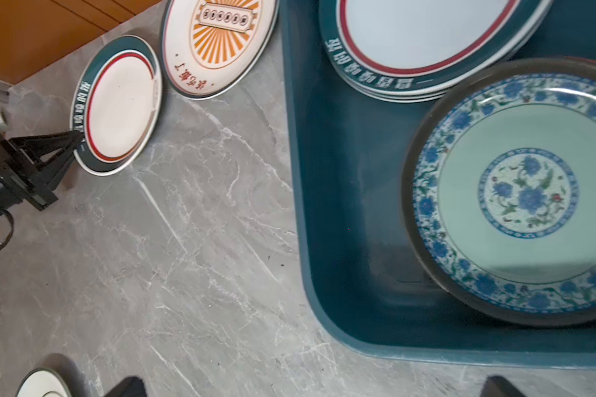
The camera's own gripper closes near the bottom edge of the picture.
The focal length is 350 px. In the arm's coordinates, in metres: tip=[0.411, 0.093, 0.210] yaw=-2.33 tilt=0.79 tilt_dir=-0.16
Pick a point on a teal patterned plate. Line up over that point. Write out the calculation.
Teal patterned plate: at (555, 173)
Going straight down, the gripper lands at: (431, 308)
Gap right in the picture ≈ 0.081 m
Gap up in the picture ≈ 0.082 m
Picture right, in the arm's axes = (cos(yaw), sin(yaw)) = (cos(-2.33), sin(-2.33)) = (-0.688, -0.725)
Picture up, in the arm's axes = (-sin(yaw), cos(yaw)) = (0.725, -0.688)
Move = gap right × picture right + gap up × picture up = 0.081 × (-0.688, -0.725) + 0.082 × (0.725, -0.688) = (0.004, -0.115) m
New position = tip + move = (0.411, 0.093) + (0.004, -0.115) = (0.415, -0.022) m
Distance to move = √(0.004² + (-0.115)²) = 0.115 m
Lined up to begin with (within 0.02 m)? 0.115 ≥ 0.02, so no
